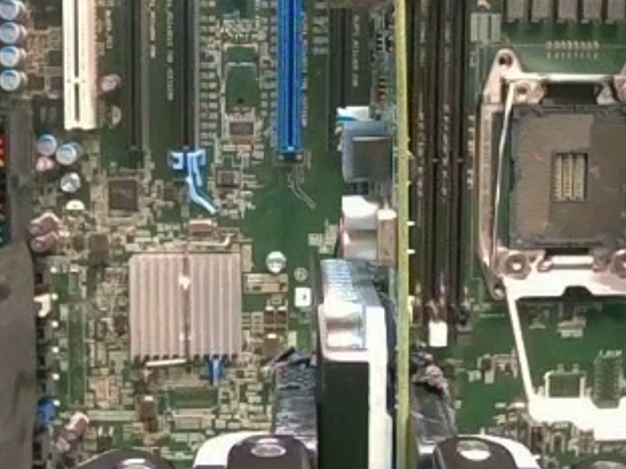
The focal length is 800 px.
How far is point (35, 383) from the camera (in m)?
0.315
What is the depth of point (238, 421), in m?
0.328
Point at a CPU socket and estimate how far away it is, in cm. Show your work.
Position in the image: (572, 186)
Edge pixels: (559, 73), (596, 438)
Size in pixels = √((596 - 559)² + (438 - 73)²) = 367 px
Physical size ≈ 14.0 cm
Depth = focal length × physical size / size in pixels = 800 × 14.0 / 367 = 30.5 cm
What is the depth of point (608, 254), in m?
0.328
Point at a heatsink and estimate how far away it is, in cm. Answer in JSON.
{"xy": [186, 304], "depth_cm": 31.9}
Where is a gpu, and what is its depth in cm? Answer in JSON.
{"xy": [357, 397], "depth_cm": 12.3}
